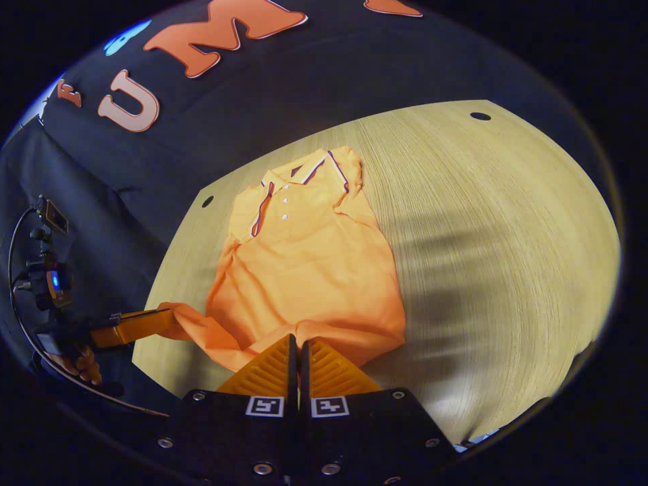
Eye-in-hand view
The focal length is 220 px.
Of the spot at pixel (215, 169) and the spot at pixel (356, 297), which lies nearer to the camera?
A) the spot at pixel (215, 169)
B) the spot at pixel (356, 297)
B
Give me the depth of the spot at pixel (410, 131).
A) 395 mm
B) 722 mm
A
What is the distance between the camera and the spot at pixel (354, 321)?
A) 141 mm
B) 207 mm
B
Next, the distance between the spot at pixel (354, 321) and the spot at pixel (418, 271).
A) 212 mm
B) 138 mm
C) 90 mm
C
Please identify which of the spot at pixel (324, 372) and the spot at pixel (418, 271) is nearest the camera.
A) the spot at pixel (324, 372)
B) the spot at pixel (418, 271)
A
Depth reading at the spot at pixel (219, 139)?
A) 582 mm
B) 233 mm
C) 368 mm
A
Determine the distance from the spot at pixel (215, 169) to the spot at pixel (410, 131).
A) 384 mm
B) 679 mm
B
